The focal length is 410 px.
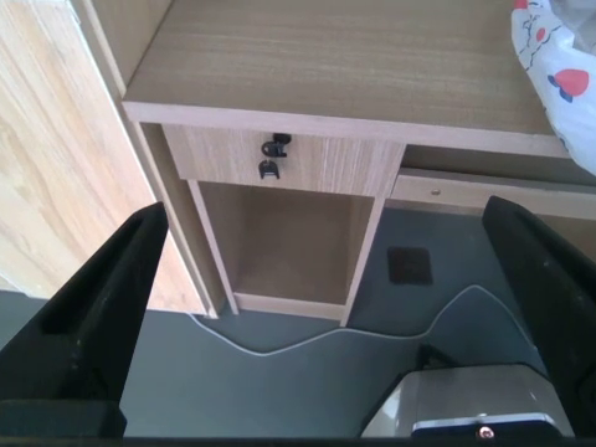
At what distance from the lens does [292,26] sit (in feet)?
1.73

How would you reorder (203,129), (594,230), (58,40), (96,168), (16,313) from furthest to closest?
(16,313), (594,230), (96,168), (203,129), (58,40)

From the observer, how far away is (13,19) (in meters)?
0.38

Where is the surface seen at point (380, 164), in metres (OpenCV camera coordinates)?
(0.102, -0.072, 0.510)

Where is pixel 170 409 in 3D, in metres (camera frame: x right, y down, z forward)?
(-0.293, 0.429, 0.921)

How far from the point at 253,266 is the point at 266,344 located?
0.20 meters

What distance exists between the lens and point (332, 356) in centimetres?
99.5

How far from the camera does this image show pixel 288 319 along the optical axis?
3.434 feet

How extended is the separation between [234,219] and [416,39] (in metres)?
0.51

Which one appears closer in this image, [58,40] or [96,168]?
[58,40]

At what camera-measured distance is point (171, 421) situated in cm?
90.6

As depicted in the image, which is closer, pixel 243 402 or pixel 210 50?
pixel 210 50

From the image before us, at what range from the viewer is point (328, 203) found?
1098 millimetres

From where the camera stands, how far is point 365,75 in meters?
0.47

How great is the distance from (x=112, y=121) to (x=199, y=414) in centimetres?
71.3

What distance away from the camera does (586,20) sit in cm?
39.7

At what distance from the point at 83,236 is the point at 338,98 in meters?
0.52

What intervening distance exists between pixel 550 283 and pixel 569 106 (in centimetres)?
34.6

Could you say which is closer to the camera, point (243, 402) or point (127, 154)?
point (127, 154)

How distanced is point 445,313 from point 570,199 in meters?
0.59

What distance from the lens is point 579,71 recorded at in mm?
351

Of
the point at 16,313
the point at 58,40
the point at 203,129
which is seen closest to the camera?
the point at 58,40

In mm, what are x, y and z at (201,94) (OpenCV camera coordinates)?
(-106, -141, 450)
